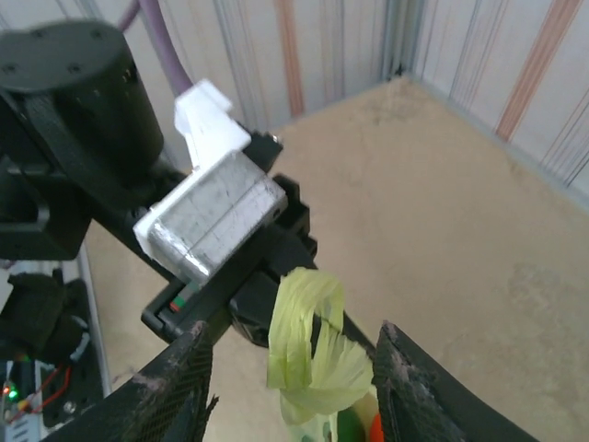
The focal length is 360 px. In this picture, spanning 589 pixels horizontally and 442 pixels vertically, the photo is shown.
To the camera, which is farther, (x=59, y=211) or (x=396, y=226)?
(x=396, y=226)

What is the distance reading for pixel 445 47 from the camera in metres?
0.698

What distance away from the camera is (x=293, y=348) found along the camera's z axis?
0.385ft

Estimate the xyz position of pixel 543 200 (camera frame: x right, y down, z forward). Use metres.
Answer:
(0.387, -0.028, 0.554)

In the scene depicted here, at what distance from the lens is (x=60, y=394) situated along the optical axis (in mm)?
450

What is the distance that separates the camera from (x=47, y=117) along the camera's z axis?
5.63 inches

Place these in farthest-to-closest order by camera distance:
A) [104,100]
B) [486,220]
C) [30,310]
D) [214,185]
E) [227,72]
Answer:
[227,72], [486,220], [30,310], [104,100], [214,185]

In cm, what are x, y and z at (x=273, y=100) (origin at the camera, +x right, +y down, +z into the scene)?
(-3.9, -24.8, 76.1)

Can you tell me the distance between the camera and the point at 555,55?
0.522 meters

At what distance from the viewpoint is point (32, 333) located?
389 millimetres

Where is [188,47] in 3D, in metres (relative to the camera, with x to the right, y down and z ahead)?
(-0.176, -0.289, 0.607)

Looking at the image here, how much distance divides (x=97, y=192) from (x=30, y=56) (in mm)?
62

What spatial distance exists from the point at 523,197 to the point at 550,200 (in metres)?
0.038

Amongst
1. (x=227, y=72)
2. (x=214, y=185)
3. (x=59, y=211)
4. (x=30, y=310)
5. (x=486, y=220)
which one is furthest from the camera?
(x=227, y=72)

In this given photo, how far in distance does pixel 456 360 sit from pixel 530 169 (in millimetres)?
363

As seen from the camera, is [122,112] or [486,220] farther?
[486,220]

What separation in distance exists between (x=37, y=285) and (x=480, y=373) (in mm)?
520

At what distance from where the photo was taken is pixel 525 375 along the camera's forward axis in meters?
0.417

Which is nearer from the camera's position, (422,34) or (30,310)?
(30,310)

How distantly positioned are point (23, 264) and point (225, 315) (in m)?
0.594

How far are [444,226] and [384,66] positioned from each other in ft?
1.479

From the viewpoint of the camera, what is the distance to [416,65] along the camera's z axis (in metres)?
0.795

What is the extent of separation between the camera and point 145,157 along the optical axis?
187mm
